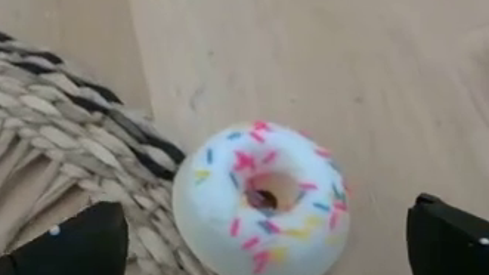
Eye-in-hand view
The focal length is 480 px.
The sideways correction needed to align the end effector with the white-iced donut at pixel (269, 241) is 0.1 cm to the right.
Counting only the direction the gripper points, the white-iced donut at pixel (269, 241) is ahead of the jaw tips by 0.6 cm.
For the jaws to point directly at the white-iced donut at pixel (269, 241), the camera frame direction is down.
